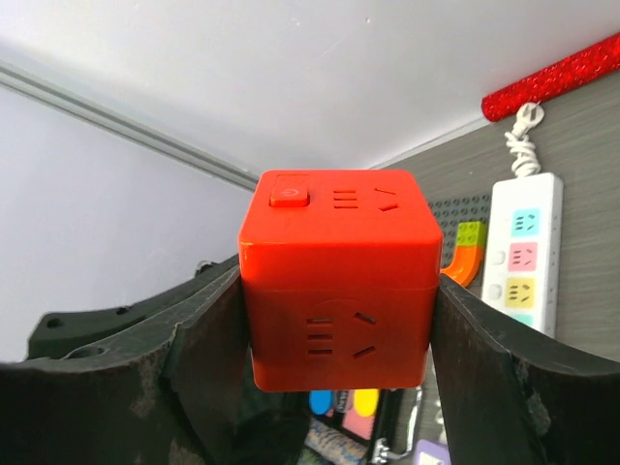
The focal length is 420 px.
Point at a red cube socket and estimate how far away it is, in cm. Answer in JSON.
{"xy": [340, 234], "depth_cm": 11.9}
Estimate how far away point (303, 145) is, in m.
0.78
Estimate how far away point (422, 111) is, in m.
0.65
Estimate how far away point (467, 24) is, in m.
0.49
